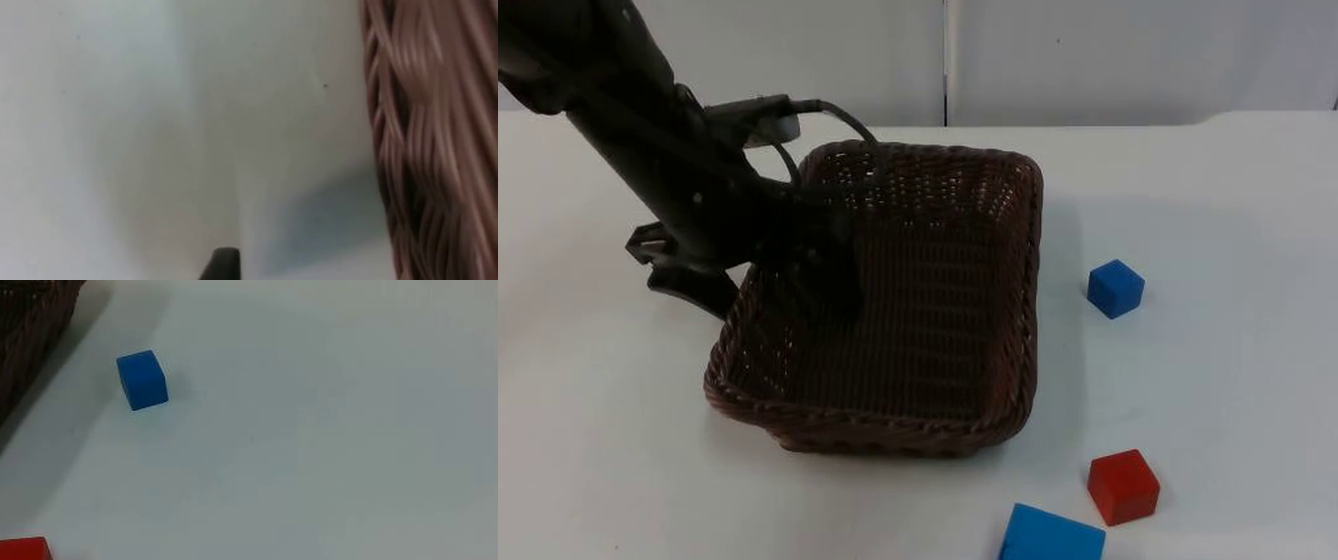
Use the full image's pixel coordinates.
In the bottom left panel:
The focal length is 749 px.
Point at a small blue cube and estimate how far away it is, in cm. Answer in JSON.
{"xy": [143, 379], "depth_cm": 53.5}
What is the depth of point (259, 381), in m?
0.571
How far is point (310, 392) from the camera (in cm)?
56.1
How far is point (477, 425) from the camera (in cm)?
53.5
